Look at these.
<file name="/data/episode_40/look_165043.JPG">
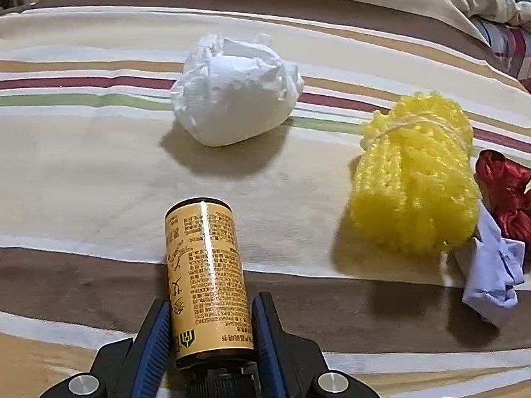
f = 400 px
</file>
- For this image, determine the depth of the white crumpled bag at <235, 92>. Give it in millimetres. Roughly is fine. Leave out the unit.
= 157
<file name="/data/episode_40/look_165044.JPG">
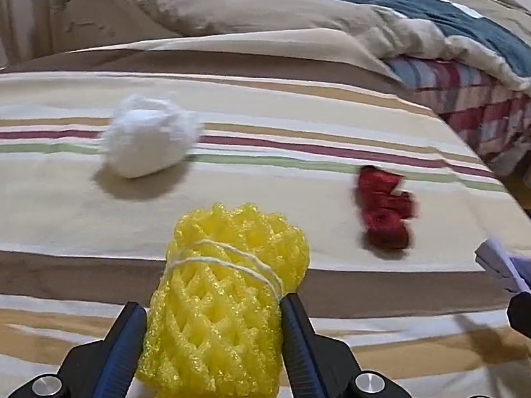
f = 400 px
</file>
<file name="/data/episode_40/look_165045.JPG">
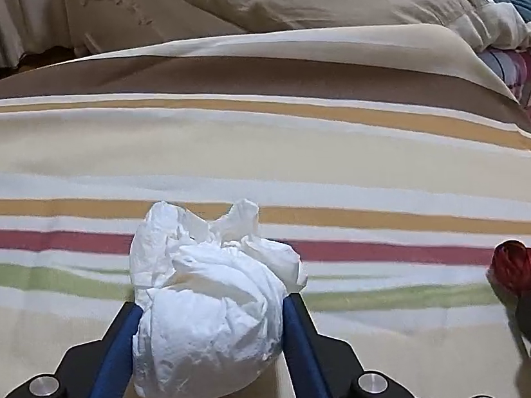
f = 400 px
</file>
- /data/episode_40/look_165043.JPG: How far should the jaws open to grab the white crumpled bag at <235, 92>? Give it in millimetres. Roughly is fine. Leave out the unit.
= 52
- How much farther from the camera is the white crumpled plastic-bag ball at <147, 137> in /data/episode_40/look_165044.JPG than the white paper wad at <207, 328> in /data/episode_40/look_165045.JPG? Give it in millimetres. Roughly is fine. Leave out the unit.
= 123
